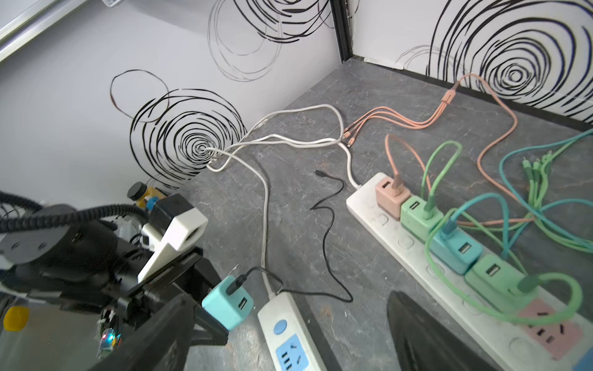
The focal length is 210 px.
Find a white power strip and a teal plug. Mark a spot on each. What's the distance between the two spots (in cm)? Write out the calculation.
White power strip: pixel (291, 345), depth ≈ 26.2 cm
Teal plug: pixel (229, 308), depth ≈ 20.2 cm
Difference in the image plane ≈ 9.9 cm
Depth difference = 26.2 - 20.2 = 6.0 cm
Distance = √(difference in the image plane² + depth difference²) = √(9.9² + 6.0²) = 11.6 cm
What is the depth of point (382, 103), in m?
0.474
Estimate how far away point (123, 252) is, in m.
0.252
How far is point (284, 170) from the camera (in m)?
0.479
